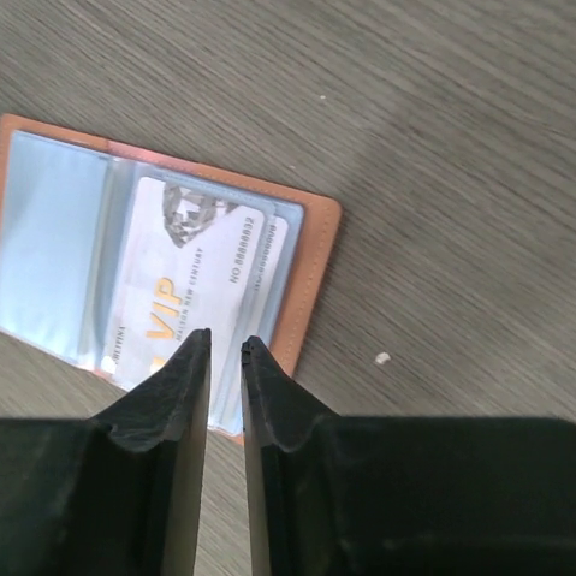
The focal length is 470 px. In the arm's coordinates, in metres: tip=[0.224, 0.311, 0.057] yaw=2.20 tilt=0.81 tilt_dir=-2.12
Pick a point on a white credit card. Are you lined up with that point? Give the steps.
White credit card: pixel (189, 242)
Spot straight below the gripper: (255, 323)
Gap right in the image ≈ -0.028 m
Gap up in the image ≈ 0.030 m
Image right, in the arm's axes = (cos(yaw), sin(yaw)) = (cos(2.20), sin(2.20)) = (-0.589, 0.808)
Image up, in the arm's axes = (-sin(yaw), cos(yaw)) = (-0.808, -0.589)
Move = gap right × image right + gap up × image up = -0.028 × (-0.589, 0.808) + 0.030 × (-0.808, -0.589) = (-0.008, -0.040) m
New position = tip + move = (0.224, 0.311) + (-0.008, -0.040) = (0.216, 0.271) m
Length of the move = √((-0.008)² + (-0.040)²) = 0.041 m
Lined up (within 0.02 m)? 0.041 ≥ 0.02, so no
